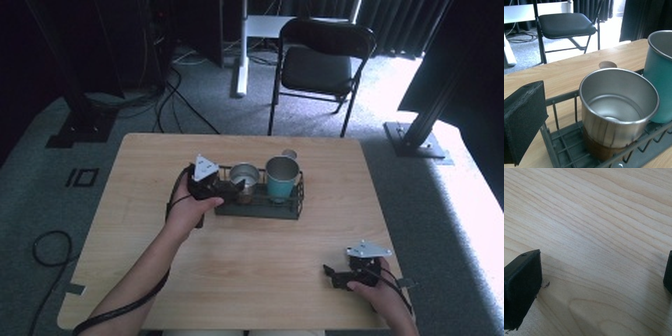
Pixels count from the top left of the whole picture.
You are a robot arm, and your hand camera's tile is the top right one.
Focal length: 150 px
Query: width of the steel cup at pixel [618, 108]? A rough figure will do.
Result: 7 centimeters
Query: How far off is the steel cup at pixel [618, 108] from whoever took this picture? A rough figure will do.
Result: 19 centimeters
